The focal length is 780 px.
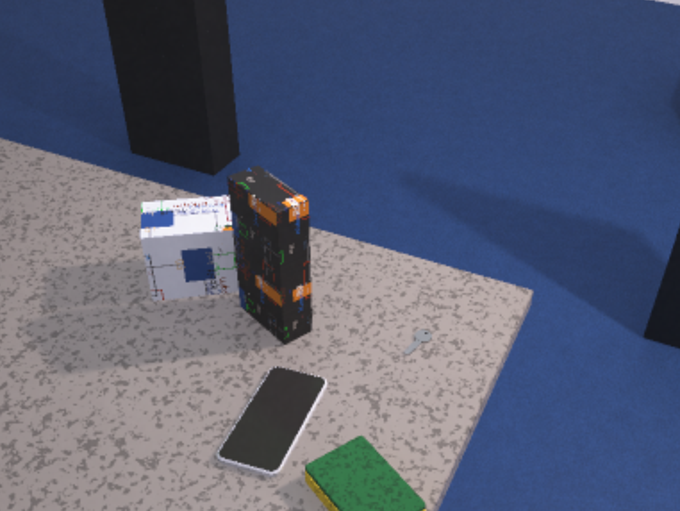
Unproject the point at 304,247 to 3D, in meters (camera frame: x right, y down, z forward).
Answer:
(-0.039, -0.008, 0.866)

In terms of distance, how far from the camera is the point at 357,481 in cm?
73.2

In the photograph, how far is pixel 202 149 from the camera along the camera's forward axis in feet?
9.424

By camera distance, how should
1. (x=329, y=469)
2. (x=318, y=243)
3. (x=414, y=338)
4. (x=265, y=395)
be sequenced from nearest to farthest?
(x=329, y=469)
(x=265, y=395)
(x=414, y=338)
(x=318, y=243)

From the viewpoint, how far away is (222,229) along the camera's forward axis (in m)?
0.949

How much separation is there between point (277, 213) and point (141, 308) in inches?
10.40

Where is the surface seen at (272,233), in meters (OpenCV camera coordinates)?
(-0.071, -0.023, 0.840)

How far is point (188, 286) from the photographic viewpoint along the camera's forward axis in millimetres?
986

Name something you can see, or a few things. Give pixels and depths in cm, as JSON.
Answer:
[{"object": "phone", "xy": [272, 422], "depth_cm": 81.7}, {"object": "sponge", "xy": [364, 494], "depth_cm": 72.0}, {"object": "box", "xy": [188, 247], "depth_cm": 95.3}]

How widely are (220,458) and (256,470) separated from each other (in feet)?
0.128

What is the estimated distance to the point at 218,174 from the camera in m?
2.934

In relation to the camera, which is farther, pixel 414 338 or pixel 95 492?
pixel 414 338

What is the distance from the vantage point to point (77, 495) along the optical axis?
75.6 centimetres

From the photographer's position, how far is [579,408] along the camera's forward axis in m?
1.985

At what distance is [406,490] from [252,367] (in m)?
0.254

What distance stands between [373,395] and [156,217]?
0.344 m

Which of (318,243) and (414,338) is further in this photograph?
(318,243)

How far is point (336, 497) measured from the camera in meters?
0.718
